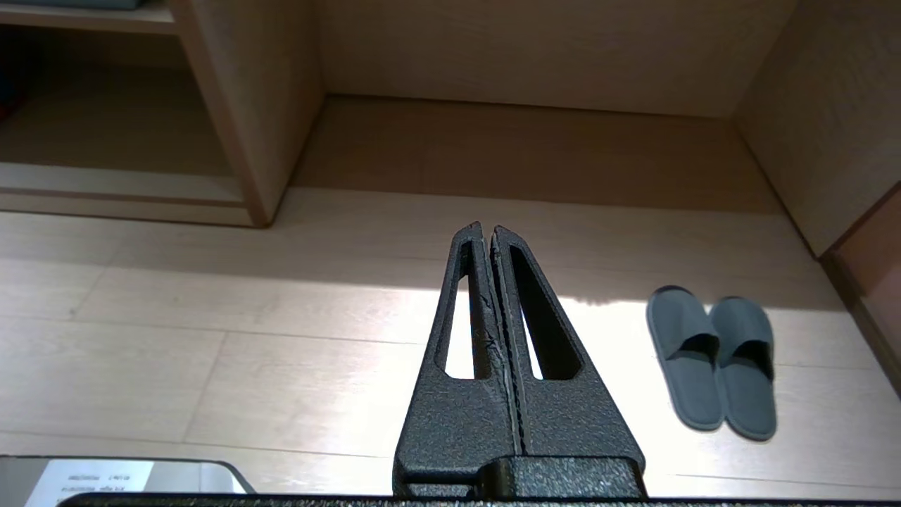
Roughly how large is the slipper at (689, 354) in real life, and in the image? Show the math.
Real size ≈ 26.1 cm
Endpoints: (668, 286), (713, 429)
Size in pixels = √((713 - 668)² + (429 - 286)²) = 150 px
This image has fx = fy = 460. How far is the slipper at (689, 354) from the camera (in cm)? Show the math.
Depth = focal length × real size / size in pixels = 460 × 26.1 / 150 = 80.0 cm
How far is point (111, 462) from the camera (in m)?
0.437
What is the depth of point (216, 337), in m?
0.806
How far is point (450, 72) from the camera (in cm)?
122.6
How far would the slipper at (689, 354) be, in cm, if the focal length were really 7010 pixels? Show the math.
Depth = focal length × real size / size in pixels = 7010 × 26.1 / 150 = 1219.7 cm
